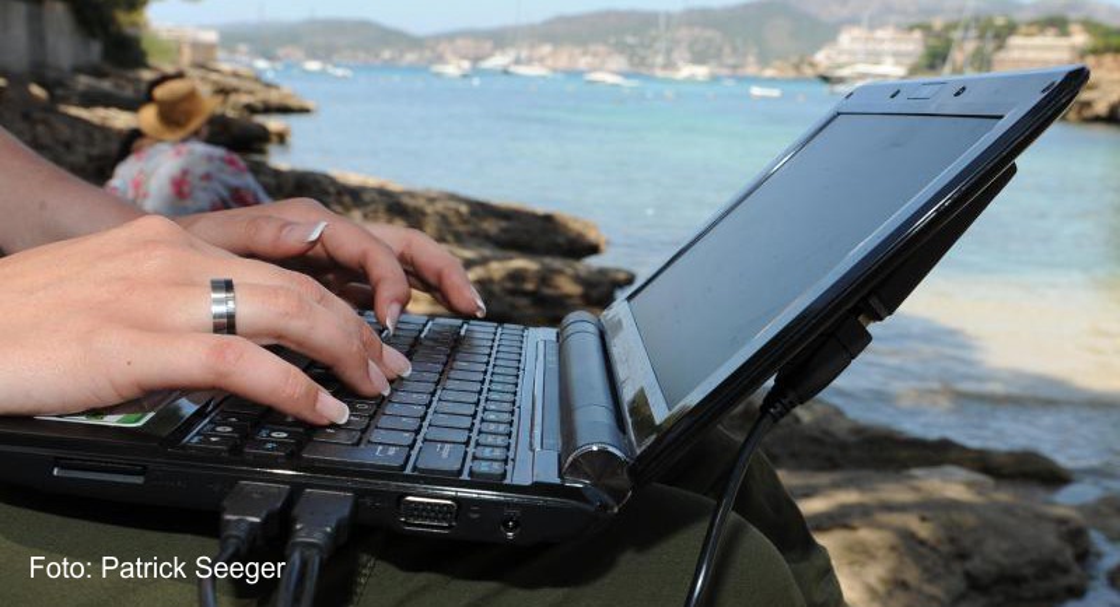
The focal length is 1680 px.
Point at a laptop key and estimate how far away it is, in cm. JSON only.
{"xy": [357, 456], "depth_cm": 49.4}
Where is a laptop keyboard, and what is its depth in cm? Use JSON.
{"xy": [405, 421], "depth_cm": 54.3}
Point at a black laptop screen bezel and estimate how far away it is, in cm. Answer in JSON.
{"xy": [854, 280], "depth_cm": 49.0}
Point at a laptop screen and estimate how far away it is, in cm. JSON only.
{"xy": [790, 239], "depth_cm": 59.0}
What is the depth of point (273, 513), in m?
0.469
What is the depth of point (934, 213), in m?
0.489
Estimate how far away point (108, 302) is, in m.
0.505
